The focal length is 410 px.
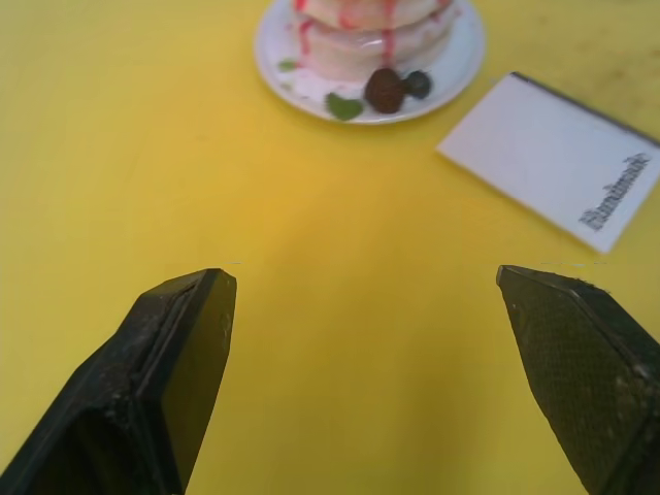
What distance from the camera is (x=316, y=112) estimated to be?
0.193m

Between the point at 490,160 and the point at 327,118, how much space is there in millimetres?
78

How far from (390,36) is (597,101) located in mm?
115

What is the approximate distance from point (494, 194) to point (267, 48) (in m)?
0.136

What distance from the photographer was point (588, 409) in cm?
6.7

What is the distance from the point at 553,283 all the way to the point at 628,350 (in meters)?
0.020

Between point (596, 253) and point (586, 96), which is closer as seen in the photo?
point (596, 253)

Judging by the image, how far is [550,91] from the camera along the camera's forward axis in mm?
206

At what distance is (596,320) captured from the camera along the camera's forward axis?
0.219 feet

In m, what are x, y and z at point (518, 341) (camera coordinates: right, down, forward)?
(0.043, 0.023, 0.093)

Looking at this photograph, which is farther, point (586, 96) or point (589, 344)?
point (586, 96)

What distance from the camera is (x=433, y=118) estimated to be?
0.674ft

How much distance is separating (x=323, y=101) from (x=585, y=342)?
0.157m

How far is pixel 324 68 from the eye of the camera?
184 millimetres

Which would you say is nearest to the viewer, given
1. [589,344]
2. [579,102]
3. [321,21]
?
[589,344]

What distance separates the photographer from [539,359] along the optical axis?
83mm

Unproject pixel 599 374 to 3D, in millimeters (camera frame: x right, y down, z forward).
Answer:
(43, 21, 64)

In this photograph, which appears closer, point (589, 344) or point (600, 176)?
point (589, 344)

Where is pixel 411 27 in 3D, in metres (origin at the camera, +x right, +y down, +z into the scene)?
(0.034, -0.094, 0.174)

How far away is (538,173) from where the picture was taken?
0.182 m

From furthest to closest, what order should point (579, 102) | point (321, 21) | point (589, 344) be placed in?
point (579, 102)
point (321, 21)
point (589, 344)

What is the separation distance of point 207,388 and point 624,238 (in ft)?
0.585

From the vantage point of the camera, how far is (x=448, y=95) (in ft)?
0.640
